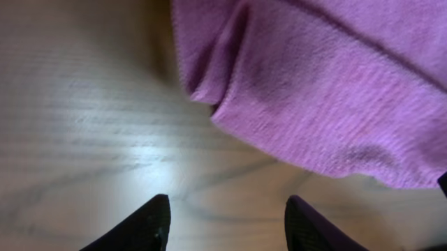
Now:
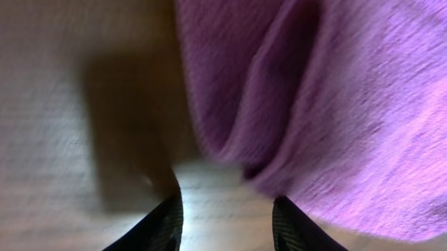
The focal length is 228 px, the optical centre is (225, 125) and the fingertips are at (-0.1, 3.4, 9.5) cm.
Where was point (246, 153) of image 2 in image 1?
[210, 93]
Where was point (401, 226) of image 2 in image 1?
[324, 164]
